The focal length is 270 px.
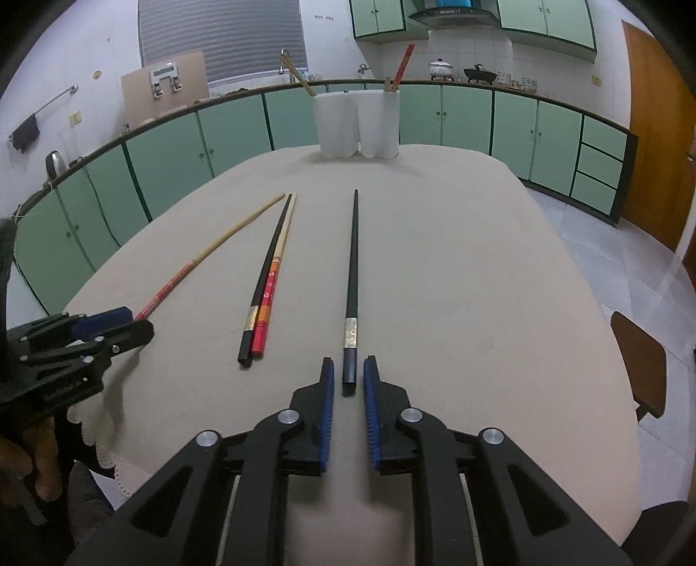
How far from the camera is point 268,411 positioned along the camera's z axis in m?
0.116

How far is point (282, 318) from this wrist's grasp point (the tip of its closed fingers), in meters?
0.057

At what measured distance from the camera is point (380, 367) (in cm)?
13.0

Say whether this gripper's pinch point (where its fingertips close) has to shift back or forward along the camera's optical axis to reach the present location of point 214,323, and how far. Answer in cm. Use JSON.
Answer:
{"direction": "forward", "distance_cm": 3.4}

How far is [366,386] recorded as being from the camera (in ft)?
0.343

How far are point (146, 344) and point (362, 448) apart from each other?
16.3 cm

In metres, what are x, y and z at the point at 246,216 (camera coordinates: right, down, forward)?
(-0.116, -0.093, 0.284)

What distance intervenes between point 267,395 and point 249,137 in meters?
1.672

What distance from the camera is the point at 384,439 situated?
70mm

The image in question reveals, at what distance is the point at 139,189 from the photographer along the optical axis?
1005mm

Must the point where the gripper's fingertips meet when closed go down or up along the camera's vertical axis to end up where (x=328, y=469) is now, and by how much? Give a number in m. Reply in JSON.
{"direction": "down", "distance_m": 0.035}

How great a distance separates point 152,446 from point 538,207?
42.2 centimetres

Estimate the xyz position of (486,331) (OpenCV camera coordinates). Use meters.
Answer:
(0.080, 0.020, 0.138)

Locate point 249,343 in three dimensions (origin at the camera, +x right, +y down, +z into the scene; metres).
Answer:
(-0.056, 0.026, 0.142)

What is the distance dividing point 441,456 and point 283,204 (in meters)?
0.299

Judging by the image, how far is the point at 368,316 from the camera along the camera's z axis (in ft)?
0.512

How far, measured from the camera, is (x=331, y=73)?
191.4cm

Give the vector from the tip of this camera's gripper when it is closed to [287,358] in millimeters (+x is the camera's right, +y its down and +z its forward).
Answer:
(-33, -3, 10)

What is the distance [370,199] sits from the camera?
0.280 metres

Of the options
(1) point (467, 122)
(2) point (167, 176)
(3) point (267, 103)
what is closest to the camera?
(2) point (167, 176)

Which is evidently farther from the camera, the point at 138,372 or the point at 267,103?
the point at 267,103

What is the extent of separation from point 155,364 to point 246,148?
1.619 meters

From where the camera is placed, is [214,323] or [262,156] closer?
[214,323]

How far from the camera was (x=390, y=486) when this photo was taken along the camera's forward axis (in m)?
0.087

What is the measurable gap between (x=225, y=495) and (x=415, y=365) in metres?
0.104

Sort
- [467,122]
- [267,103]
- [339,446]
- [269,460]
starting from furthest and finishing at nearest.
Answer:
[467,122] → [267,103] → [339,446] → [269,460]

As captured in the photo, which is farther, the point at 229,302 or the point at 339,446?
the point at 229,302
